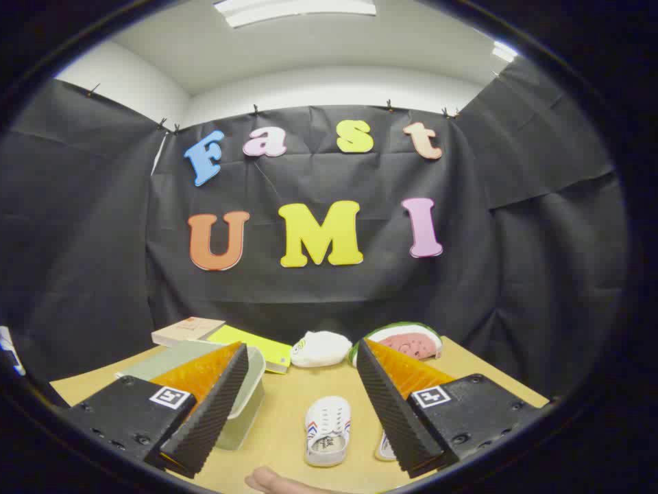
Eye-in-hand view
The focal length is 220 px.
The watermelon-slice toy located at (404, 339) is how far from the camera?
=> around 0.55 m
The desk located at (284, 412) is how far from the camera?
=> around 0.32 m
Point (292, 110) is how far from the camera?
=> around 1.00 m
The book located at (187, 331) is how far from the camera?
=> around 0.53 m
Point (399, 287) is how far from the camera?
=> around 0.87 m
Point (131, 333) is how far from the camera?
=> around 0.65 m
